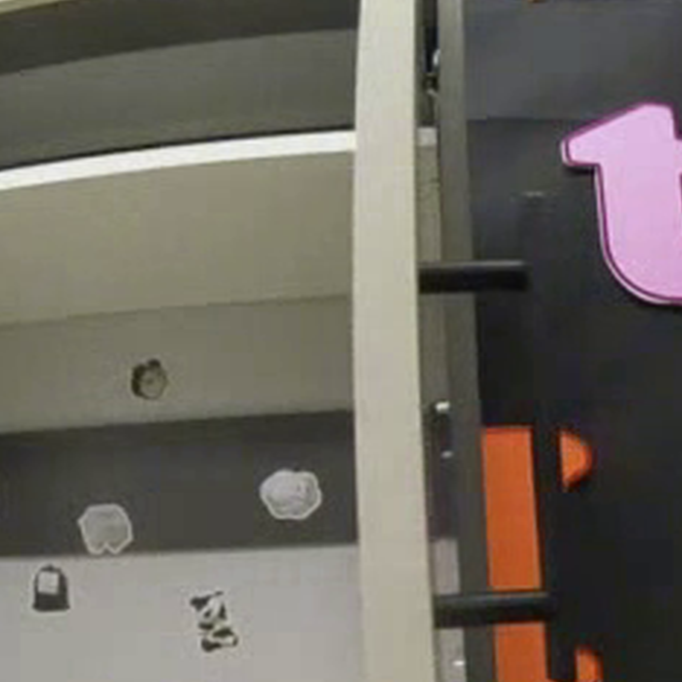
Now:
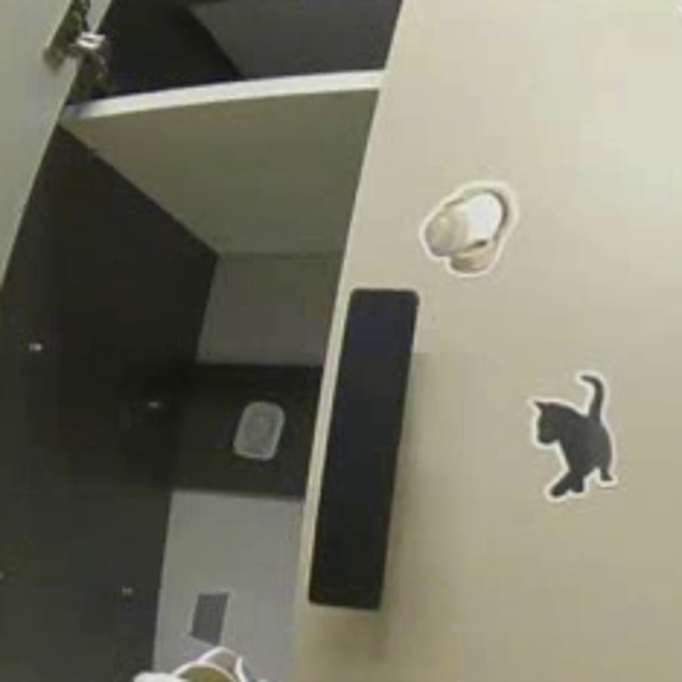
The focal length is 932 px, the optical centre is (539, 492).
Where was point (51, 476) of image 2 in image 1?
out of view
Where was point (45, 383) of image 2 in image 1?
out of view
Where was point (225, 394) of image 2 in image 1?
out of view
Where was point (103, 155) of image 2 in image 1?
out of view
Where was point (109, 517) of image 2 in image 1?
out of view
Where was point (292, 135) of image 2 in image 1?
out of view
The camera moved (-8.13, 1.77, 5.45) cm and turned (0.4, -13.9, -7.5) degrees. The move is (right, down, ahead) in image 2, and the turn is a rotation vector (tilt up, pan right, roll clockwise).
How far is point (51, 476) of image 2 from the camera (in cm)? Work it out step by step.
In image 1: out of view, so can't triangulate
Depth ~ 57.0 cm
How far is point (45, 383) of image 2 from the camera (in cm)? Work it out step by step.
In image 1: out of view, so can't triangulate
Depth ~ 54.9 cm
